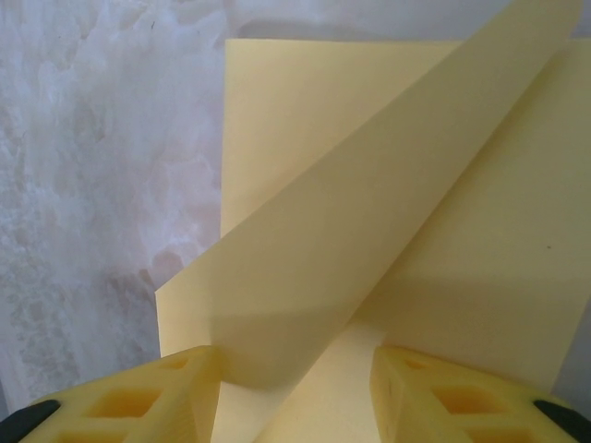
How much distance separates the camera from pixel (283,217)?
89 millimeters

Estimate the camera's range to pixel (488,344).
76 millimeters

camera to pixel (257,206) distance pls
110 millimeters

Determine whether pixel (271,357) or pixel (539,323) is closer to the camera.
Pixel (539,323)

